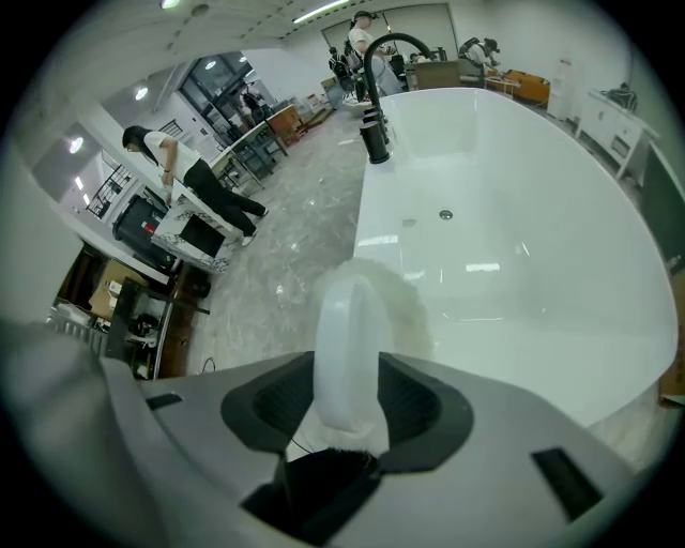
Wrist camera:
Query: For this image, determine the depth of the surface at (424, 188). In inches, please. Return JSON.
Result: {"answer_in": 32.1}
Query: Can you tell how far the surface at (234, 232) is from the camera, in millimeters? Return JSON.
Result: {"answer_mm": 1597}
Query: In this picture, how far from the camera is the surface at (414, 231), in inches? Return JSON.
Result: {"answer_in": 28.6}
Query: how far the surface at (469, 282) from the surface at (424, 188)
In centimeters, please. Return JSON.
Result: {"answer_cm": 59.1}
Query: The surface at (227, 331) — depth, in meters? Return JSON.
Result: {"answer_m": 1.101}
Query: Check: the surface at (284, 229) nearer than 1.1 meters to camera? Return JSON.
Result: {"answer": false}
